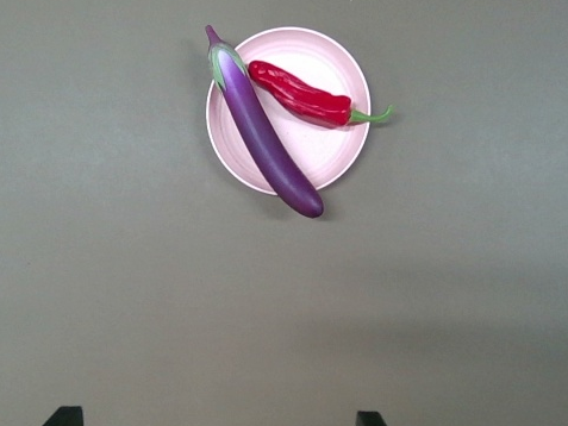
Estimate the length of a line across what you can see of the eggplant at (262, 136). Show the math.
Physical size ≈ 22.8 cm
Endpoints: (209, 42), (309, 217)
Size in the image = sqrt((309 - 209)^2 + (217 - 42)^2) = 202 px
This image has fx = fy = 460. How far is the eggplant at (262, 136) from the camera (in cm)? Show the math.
Depth = focal length * physical size / size in the image = 460 * 22.8 / 202 = 51.9 cm
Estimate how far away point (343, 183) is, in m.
0.590
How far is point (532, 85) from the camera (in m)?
0.563
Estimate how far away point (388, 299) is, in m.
0.607
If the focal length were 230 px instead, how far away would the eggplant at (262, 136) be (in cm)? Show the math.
Depth = focal length * physical size / size in the image = 230 * 22.8 / 202 = 26.0 cm
